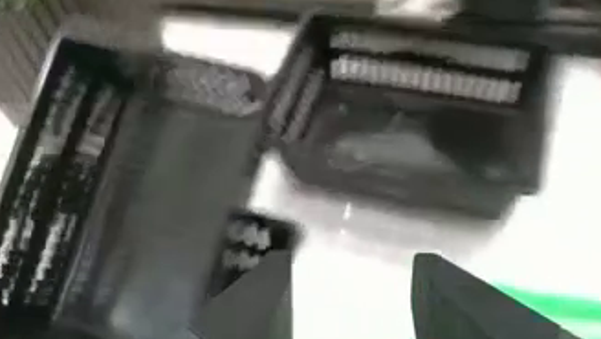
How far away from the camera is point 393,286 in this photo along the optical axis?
1.044 feet

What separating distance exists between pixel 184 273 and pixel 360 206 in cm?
11.3

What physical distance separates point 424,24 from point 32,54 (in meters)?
0.229

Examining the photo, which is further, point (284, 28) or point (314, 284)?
point (284, 28)

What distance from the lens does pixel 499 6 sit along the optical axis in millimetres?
392

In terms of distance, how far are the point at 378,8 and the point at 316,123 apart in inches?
4.28

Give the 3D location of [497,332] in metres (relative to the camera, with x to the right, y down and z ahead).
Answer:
(0.024, 0.020, 0.073)

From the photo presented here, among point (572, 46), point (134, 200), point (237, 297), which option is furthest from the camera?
point (572, 46)

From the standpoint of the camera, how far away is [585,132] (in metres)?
0.363

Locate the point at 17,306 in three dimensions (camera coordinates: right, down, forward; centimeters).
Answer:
(-14.5, 7.0, 30.1)

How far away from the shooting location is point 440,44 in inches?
14.45

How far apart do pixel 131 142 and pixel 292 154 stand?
87 millimetres

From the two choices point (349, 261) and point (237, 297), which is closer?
point (237, 297)

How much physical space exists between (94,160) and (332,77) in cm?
16.5

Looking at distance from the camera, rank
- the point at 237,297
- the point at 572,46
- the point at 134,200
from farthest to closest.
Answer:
the point at 572,46
the point at 134,200
the point at 237,297

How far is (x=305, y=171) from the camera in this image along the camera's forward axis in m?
0.341

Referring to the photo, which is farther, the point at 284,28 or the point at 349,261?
the point at 284,28

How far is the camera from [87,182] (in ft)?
1.055

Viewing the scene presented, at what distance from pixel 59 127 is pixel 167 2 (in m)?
0.203

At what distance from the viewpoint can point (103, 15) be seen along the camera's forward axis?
345 millimetres

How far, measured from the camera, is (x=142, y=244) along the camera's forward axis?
309 millimetres

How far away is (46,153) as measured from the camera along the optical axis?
0.300 meters

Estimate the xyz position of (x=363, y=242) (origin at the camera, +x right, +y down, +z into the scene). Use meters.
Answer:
(0.036, 0.041, 0.335)
